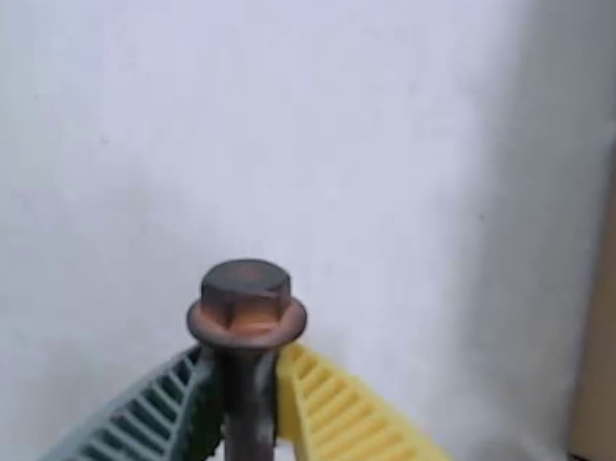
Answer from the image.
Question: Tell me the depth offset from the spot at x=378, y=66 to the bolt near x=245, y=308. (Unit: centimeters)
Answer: -7.5

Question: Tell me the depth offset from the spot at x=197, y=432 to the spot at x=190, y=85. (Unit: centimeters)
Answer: 8.0

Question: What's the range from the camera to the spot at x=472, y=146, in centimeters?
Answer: 18.8

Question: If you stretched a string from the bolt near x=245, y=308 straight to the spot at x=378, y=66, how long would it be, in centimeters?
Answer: 10.2

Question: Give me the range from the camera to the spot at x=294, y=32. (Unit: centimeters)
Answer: 19.3

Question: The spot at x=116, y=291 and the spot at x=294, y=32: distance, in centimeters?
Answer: 9.0

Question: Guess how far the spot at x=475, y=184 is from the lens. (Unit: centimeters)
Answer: 18.5

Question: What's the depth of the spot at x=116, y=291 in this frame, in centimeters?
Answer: 17.2

